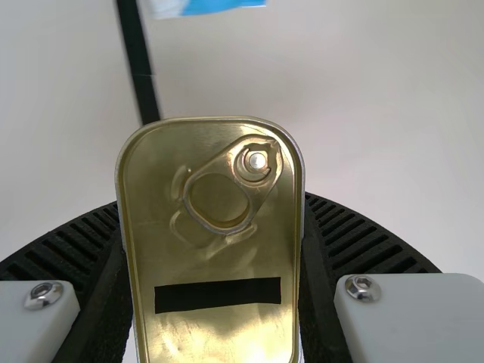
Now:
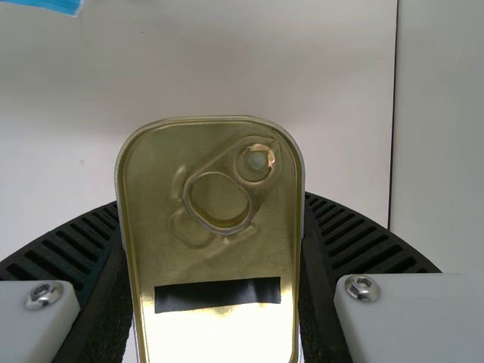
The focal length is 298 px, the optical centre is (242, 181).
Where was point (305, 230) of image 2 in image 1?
on the gripper
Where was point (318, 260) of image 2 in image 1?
on the gripper
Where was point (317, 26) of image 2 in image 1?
out of view
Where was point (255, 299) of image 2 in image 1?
moved
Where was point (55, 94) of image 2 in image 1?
[239, 81]
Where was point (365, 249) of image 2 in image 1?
on the gripper
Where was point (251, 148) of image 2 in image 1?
moved
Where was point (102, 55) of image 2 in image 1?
[267, 43]
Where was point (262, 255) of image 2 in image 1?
moved
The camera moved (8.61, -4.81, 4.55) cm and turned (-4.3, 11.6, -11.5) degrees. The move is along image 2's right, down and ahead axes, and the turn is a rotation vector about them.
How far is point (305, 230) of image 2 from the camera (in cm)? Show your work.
In image 1: it moves with the camera, so can't triangulate
Depth ≈ 9.2 cm
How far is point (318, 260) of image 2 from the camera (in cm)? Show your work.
In image 1: it moves with the camera, so can't triangulate
Depth ≈ 7.9 cm
